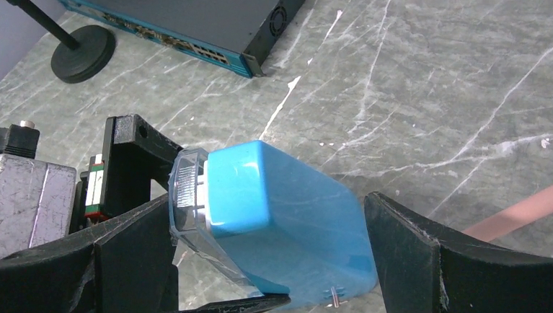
Could you estimate how far the spot at pixel (212,68) is from the camera?
Answer: 432 millimeters
If you measured from the camera, would the spot at pixel (375,57) or the spot at pixel (159,159) be closer?
Answer: The spot at pixel (159,159)
Which one is more in the foreground, the spot at pixel (104,273) or the spot at pixel (416,177)?
Answer: The spot at pixel (104,273)
What's the depth of the spot at pixel (323,146) in this frame?
Answer: 340 millimeters
For this image, determine the depth of the spot at pixel (216,68).
Answer: 430 millimeters
